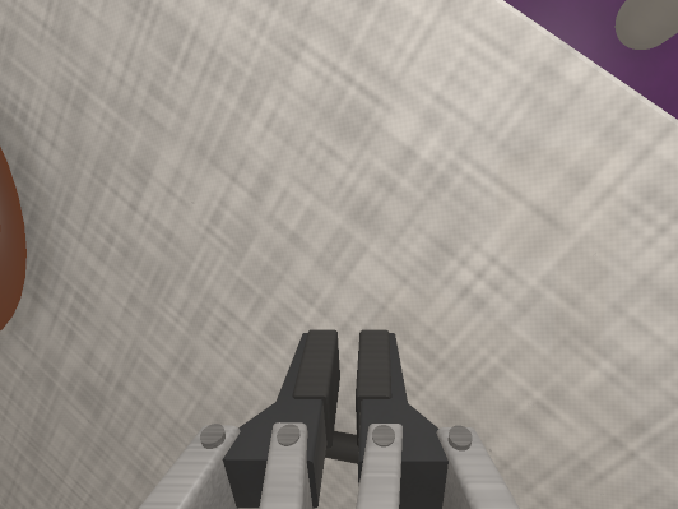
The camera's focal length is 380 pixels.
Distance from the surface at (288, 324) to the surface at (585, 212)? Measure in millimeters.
It's about 146 millimeters.
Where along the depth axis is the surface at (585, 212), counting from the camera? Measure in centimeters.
Estimated at 13.8 centimeters.
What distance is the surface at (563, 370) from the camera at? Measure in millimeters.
I'd say 154 millimeters.
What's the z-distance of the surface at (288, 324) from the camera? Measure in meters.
The camera is 0.203 meters from the surface at (288, 324).
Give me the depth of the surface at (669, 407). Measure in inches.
Around 5.6 inches.
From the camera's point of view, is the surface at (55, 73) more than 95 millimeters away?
Yes.
